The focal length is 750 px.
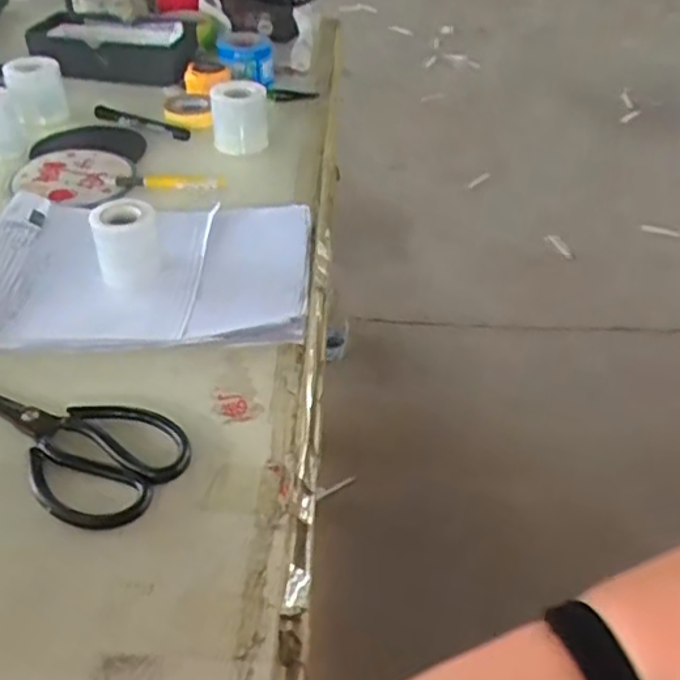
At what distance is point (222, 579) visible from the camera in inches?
18.65

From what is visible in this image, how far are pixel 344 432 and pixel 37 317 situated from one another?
56.31 inches

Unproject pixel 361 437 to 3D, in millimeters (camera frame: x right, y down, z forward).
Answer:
(59, 267, 2052)

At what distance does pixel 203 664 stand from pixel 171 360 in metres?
0.265

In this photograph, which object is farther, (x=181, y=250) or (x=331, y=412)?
(x=331, y=412)

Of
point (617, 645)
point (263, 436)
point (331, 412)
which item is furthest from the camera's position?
point (331, 412)

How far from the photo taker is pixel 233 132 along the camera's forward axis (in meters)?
0.923

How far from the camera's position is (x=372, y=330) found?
206.4 cm

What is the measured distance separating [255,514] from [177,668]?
4.47 inches

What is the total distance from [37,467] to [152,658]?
6.76 inches

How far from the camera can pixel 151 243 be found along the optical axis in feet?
2.322

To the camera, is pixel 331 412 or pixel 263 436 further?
pixel 331 412

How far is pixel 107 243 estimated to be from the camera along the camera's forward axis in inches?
27.01

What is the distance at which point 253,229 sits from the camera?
782 mm

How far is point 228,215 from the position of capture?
0.798m

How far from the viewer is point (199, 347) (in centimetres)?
63.7

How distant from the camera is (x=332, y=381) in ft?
6.632

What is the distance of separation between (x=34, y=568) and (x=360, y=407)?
1599 millimetres

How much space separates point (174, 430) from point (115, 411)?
0.049 metres

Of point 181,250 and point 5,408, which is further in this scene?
point 181,250

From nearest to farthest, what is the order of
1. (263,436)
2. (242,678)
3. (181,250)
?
(242,678) → (263,436) → (181,250)

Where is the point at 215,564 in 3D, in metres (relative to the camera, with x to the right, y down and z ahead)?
(-0.081, 0.145, 0.482)

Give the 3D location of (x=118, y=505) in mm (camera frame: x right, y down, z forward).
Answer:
(-151, 113, 511)
